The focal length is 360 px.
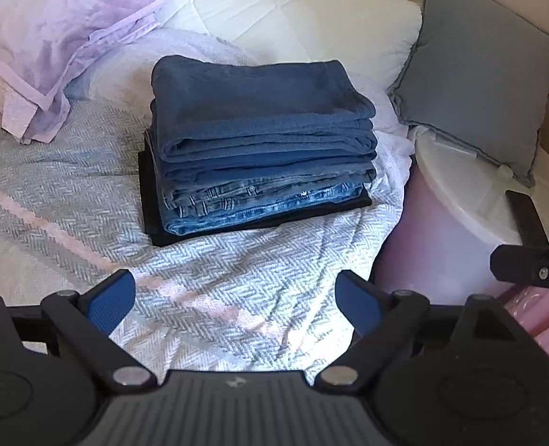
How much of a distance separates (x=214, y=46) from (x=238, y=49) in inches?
2.19

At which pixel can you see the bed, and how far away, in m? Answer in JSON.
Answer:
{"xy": [3, 194], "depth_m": 0.545}

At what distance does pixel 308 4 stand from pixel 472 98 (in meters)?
0.42

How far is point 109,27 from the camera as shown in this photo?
23.49 inches

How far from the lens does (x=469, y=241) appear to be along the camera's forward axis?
0.56m

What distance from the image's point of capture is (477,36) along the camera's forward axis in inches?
23.34

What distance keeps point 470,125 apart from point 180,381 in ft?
2.58

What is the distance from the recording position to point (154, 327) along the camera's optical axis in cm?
43.5

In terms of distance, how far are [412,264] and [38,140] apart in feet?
2.71

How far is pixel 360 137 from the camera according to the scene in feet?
1.61

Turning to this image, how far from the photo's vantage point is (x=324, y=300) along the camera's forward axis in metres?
0.48

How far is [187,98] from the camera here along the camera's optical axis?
1.469 ft

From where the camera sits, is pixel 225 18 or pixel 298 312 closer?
pixel 298 312

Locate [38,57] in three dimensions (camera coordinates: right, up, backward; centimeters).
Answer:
(-43.0, 29.8, -49.1)

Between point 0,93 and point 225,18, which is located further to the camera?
point 225,18

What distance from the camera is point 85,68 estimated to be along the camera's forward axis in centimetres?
58.9

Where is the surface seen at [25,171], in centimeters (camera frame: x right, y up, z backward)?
(-49.9, 9.4, -58.2)
